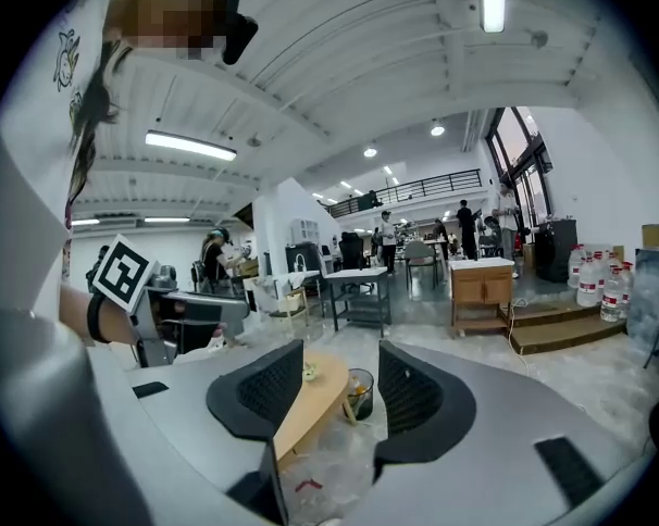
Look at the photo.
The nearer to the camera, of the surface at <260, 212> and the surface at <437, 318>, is the surface at <437, 318>.
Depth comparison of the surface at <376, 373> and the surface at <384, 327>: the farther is the surface at <384, 327>.
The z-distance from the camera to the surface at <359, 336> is 6.3 feet.
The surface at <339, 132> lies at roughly 6.9 feet from the camera.
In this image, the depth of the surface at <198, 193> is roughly 10.3 feet.
